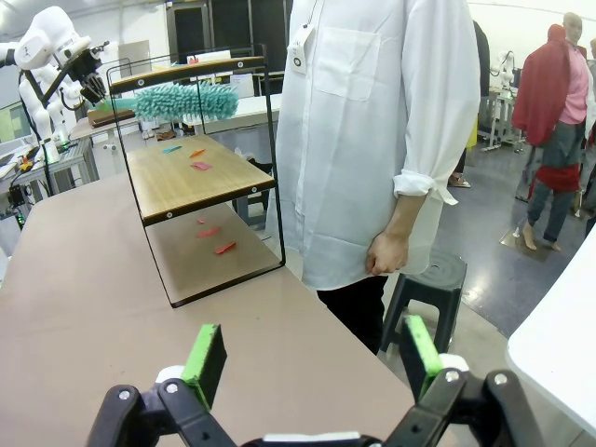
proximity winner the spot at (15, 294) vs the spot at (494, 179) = The spot at (15, 294).
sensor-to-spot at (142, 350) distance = 0.421 metres.
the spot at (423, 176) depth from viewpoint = 0.578 metres.
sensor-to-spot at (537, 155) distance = 2.135 metres.
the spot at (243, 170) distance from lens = 0.538 metres.
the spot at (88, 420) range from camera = 0.314 metres.
